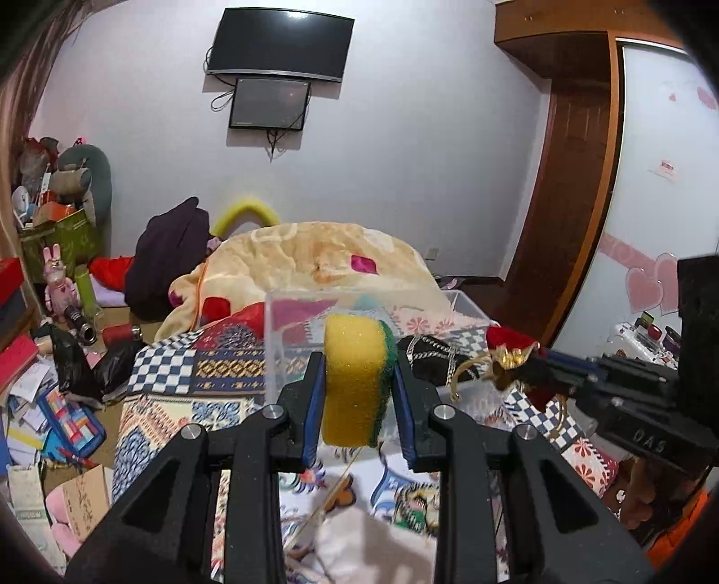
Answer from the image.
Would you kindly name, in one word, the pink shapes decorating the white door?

Hearts

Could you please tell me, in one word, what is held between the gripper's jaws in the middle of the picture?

Sponge

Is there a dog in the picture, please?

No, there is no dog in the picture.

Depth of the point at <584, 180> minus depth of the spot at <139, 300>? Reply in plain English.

The point at <584, 180> is farther by 31 inches.

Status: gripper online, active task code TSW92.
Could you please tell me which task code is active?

The active task code is TSW92.

